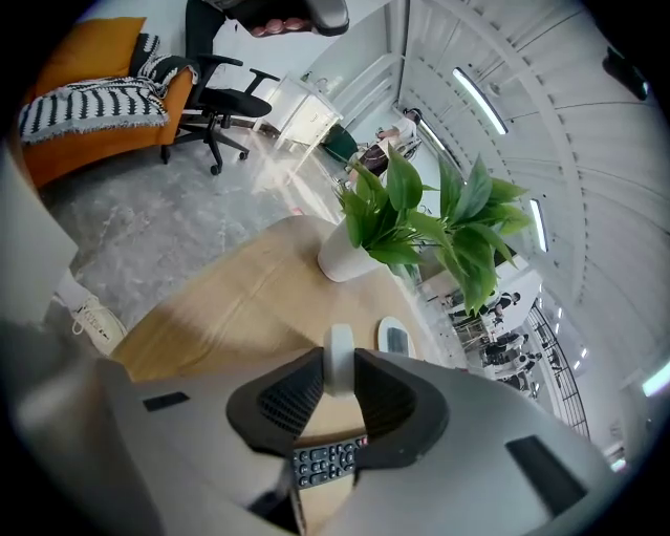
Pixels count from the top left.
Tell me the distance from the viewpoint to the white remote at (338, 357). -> 3.8 inches
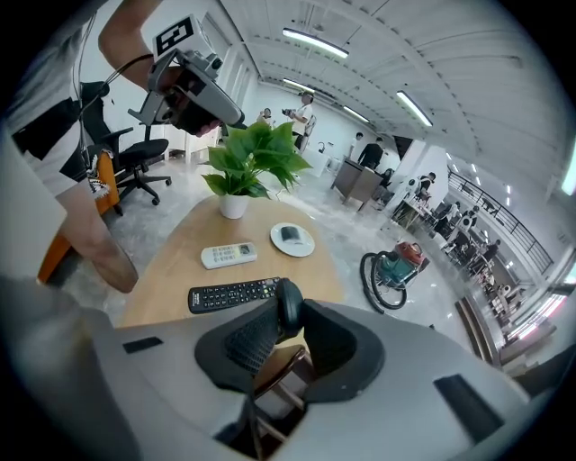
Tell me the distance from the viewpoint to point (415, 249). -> 37.5 inches
